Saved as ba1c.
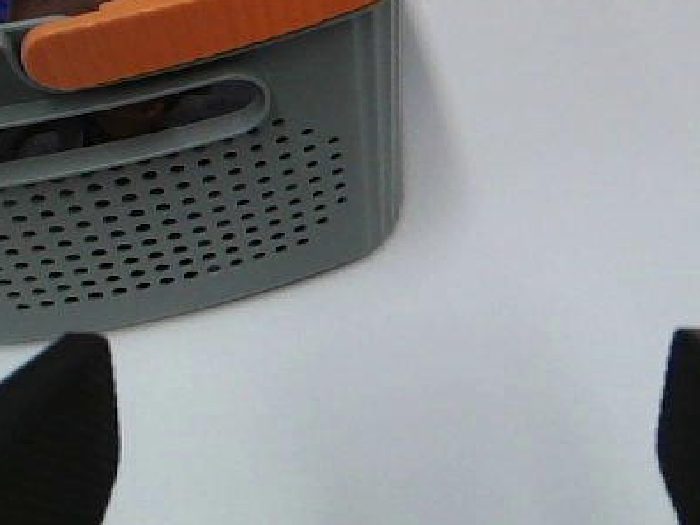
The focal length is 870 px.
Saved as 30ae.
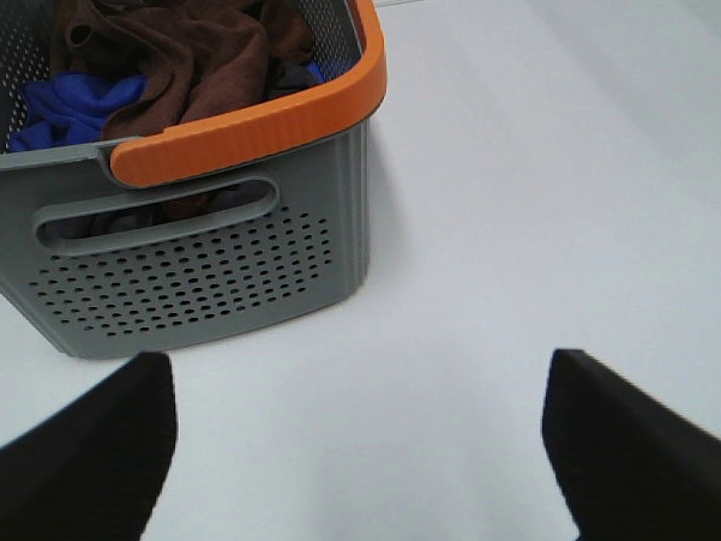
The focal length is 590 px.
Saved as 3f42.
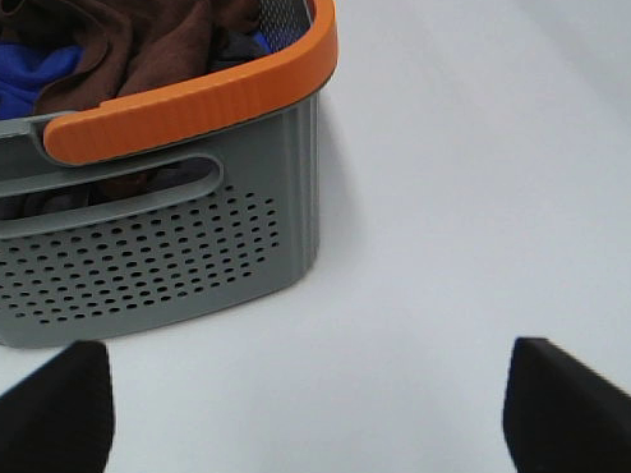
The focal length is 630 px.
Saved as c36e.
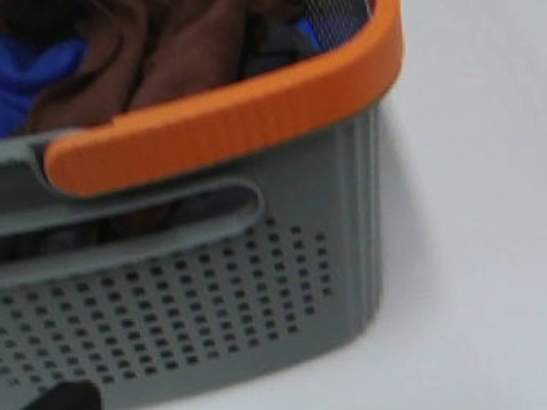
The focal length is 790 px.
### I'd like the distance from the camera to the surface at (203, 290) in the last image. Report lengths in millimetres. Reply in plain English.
Close to 356mm.

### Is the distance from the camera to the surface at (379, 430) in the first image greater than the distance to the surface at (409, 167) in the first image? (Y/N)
N.

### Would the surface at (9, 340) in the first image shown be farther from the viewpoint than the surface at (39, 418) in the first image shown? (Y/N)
Y.

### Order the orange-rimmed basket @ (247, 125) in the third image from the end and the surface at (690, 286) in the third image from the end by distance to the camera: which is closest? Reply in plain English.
The orange-rimmed basket @ (247, 125) in the third image from the end is closer.

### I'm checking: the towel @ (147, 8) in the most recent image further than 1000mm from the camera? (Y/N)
N.

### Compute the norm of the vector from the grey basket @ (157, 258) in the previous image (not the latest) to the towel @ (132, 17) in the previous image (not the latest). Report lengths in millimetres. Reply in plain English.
I'd say 217mm.

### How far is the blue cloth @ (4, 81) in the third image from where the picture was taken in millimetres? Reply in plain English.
Looks like 445mm.

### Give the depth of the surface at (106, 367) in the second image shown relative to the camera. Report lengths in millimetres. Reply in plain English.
411mm, roughly.

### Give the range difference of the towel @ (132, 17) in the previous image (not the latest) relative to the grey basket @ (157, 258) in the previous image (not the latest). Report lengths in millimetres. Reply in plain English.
Roughly 116mm farther from the camera.

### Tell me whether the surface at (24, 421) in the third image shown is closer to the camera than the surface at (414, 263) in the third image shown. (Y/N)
Y.

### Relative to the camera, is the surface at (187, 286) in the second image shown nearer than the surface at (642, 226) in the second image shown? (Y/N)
Y.

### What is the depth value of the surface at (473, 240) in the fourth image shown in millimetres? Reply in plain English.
470mm from the camera.

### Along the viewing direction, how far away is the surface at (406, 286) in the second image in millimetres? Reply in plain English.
441mm, roughly.

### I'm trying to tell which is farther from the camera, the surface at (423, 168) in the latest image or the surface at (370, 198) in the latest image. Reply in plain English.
The farther one is the surface at (423, 168) in the latest image.

